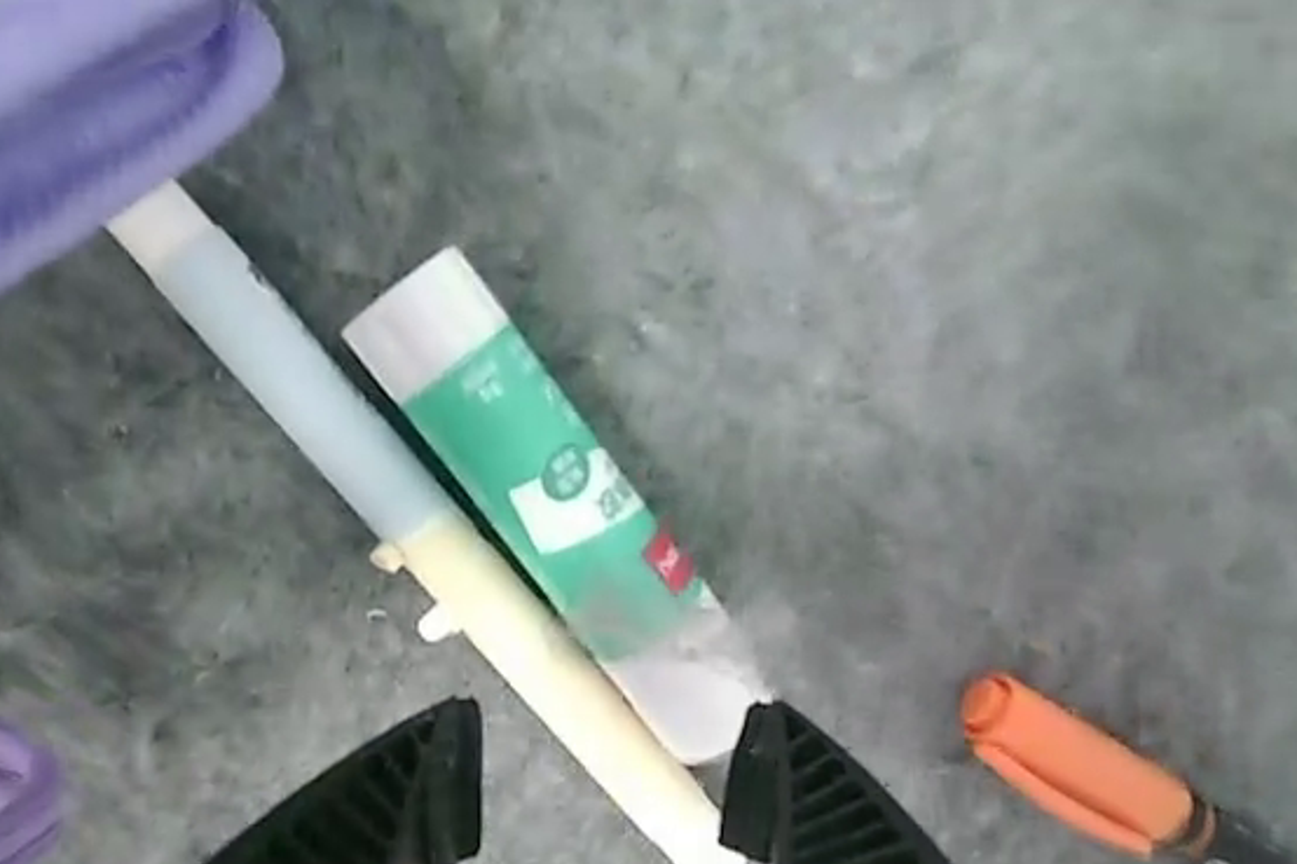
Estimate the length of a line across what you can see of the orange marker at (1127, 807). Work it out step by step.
True size: about 1.6 cm
Endpoints: (1106, 844), (1154, 761)
Apparent size = sqrt((1154 - 1106)^2 + (844 - 761)^2) = 96 px
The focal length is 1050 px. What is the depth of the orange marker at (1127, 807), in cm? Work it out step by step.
Distance from the camera = focal length * true size / apparent size = 1050 * 1.6 / 96 = 17.5 cm
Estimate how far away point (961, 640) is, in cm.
17.9
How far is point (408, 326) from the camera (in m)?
0.15
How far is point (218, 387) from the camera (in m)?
0.16
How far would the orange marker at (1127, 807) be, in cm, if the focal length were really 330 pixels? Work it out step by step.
Distance from the camera = focal length * true size / apparent size = 330 * 1.6 / 96 = 5.5 cm
